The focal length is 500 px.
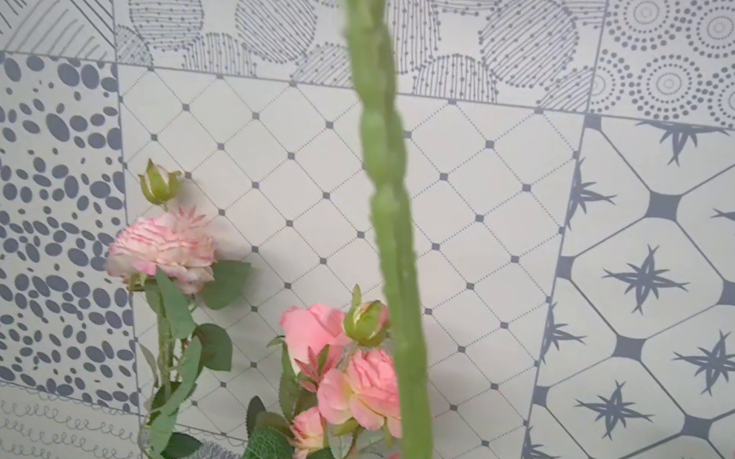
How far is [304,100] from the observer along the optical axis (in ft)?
1.47

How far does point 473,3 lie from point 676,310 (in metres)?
0.28

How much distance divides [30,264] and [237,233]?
0.818 ft

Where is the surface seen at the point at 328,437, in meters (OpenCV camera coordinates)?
(-0.025, 0.128, 0.317)

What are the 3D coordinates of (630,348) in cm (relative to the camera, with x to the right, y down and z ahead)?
(22.3, 9.3, 39.1)

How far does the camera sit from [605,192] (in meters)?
0.38

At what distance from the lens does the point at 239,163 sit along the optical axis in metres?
0.48

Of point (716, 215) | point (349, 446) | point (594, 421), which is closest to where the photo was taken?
point (349, 446)

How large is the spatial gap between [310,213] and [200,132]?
0.12 metres

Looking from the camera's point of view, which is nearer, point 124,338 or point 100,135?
point 100,135

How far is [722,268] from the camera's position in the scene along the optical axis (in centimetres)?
36.4

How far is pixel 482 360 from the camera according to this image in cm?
43.1

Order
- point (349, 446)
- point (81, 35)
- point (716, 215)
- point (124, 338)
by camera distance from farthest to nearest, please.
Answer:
point (124, 338), point (81, 35), point (716, 215), point (349, 446)

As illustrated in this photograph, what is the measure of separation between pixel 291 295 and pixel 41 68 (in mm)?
306

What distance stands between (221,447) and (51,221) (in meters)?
0.28

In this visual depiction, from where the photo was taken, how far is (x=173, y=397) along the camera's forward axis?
1.145ft

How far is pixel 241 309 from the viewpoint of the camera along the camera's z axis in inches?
19.63

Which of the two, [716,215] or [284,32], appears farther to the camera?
[284,32]

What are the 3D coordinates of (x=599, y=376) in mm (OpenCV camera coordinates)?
(202, 118, 402)

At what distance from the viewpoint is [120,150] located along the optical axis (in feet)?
1.68

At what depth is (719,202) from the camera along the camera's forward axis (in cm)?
36.0

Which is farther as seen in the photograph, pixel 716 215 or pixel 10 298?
pixel 10 298

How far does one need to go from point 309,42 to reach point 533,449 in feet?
1.26
